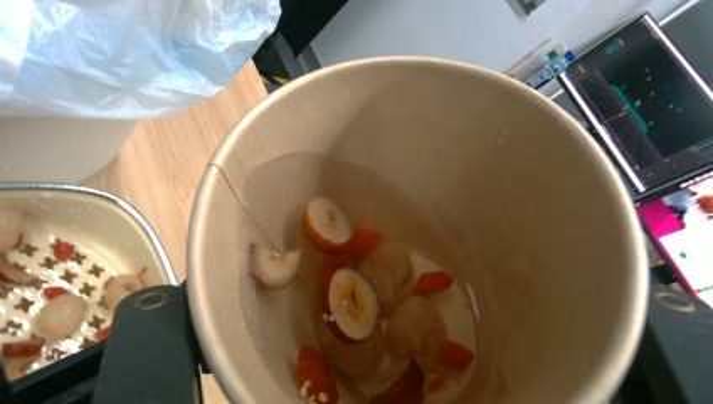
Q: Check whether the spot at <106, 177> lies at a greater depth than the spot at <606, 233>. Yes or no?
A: Yes.
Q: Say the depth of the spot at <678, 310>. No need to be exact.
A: 60 mm.
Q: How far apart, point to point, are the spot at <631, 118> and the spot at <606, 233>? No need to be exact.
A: 1708 mm.
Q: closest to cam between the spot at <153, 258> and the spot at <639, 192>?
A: The spot at <153, 258>.
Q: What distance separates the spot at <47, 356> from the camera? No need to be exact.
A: 170 mm.
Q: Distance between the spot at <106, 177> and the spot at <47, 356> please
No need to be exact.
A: 204 mm.
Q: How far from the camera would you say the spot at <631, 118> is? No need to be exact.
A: 1400 mm.
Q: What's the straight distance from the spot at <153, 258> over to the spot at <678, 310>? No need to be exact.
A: 222 mm.
